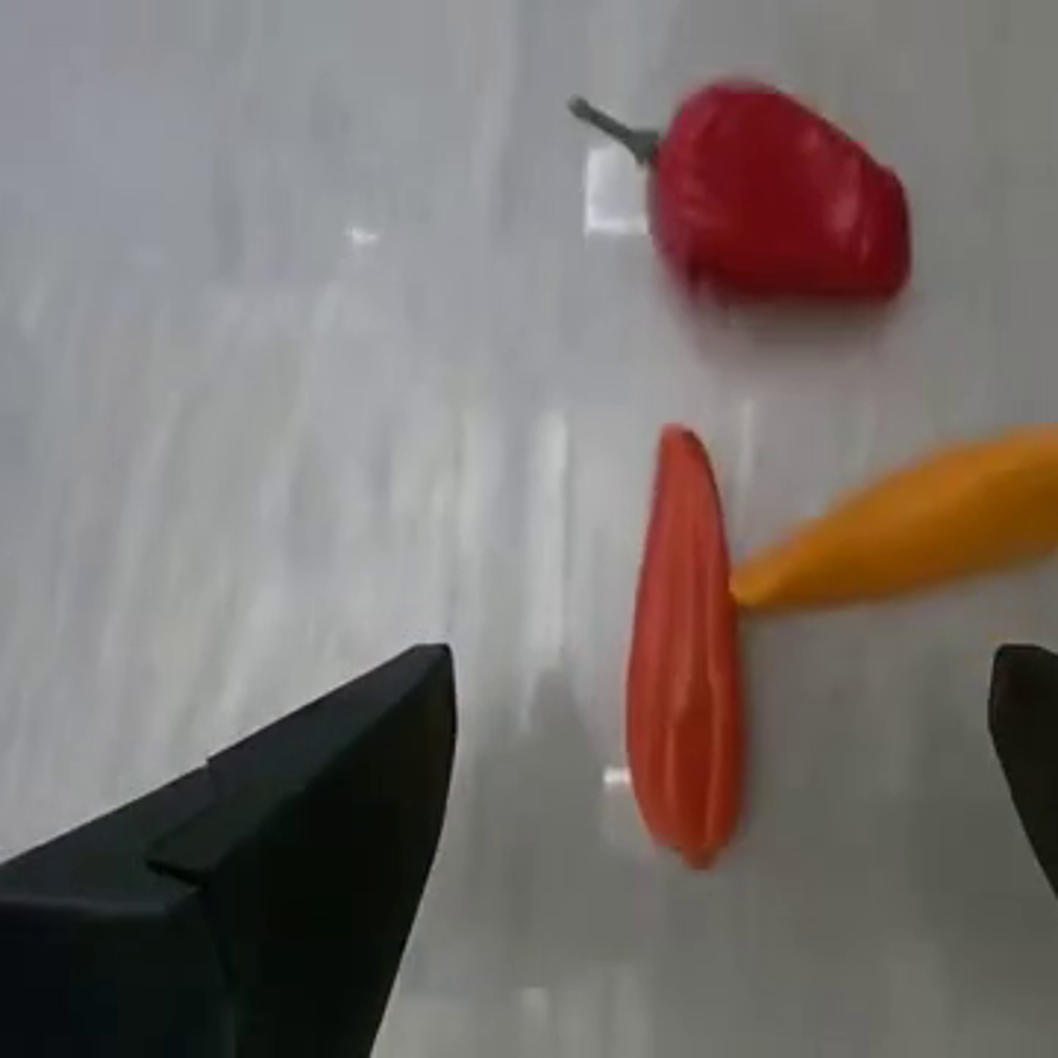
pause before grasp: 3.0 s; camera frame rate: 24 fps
Input: Find the true width of the slim orange-red pepper at (x=686, y=653). (Unit: cm) Number only.
Output: 1.5
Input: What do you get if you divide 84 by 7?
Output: Dividing 84 by 7 gives 12.
Input: Please estimate the real-world length of the slim orange-red pepper at (x=686, y=653), taking its longest visible dimension. (Unit: cm) Number only.
Output: 5.9
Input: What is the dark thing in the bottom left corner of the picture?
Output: A black gripper finger
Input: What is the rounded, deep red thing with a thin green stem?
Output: It looks like a red bell pepper, possibly a toy one.
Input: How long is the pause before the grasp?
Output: 3.0 seconds
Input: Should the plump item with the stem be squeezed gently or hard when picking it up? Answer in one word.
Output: Gently
